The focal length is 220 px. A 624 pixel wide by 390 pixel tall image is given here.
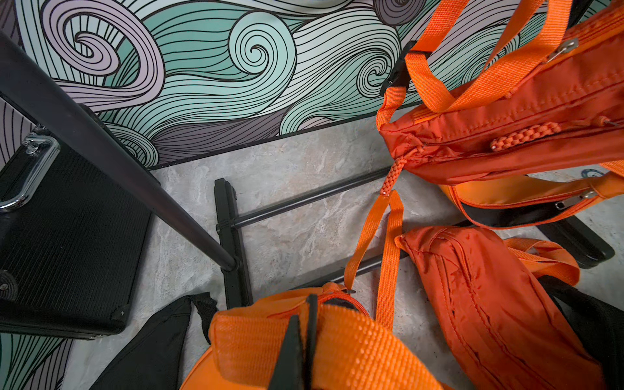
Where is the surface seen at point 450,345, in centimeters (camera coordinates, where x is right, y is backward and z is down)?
(19.7, -30.2, 19.0)

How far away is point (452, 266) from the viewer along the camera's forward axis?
0.305m

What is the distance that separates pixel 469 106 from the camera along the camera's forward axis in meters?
0.222

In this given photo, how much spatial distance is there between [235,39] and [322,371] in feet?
1.731

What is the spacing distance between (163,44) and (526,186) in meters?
0.661

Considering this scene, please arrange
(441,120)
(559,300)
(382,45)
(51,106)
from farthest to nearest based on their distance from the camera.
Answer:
1. (382,45)
2. (559,300)
3. (441,120)
4. (51,106)

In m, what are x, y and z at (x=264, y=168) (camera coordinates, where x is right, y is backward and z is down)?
(-0.106, -0.534, -0.069)

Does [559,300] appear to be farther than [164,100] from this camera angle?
No

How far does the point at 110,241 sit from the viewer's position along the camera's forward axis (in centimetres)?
35.7

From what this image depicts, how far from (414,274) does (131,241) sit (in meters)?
0.509

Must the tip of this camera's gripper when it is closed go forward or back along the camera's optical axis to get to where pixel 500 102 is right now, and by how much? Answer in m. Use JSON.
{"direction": "forward", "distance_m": 0.130}

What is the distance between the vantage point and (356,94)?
58.7 centimetres

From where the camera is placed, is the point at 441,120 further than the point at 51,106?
Yes

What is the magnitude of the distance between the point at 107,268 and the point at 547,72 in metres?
0.591

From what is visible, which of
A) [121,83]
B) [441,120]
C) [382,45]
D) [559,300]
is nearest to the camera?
[441,120]

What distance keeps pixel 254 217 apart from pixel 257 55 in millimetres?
321

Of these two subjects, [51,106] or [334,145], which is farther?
[334,145]

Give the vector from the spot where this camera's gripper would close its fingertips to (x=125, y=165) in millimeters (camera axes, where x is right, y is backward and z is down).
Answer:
(-150, -84, -77)

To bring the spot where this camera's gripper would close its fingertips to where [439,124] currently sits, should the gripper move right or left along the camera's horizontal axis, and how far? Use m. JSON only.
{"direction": "right", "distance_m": 0.167}

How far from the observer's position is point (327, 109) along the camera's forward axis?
601 millimetres

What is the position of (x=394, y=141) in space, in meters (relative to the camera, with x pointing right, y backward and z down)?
(0.125, -0.317, -0.078)

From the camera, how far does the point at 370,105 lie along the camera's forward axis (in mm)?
621

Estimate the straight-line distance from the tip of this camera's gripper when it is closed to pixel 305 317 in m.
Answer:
0.015

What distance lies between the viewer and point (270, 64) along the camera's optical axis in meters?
0.483

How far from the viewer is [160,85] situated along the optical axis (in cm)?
46.1

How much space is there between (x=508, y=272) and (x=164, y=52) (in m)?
0.676

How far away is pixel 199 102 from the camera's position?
1.657ft
